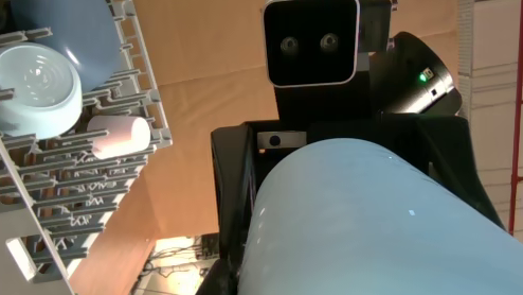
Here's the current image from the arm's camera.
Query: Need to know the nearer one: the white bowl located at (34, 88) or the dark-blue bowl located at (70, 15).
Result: The white bowl
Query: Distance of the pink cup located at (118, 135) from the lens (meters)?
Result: 0.558 m
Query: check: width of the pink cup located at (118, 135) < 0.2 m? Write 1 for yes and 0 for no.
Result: 1
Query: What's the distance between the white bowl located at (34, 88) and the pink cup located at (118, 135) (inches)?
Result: 7.1 in
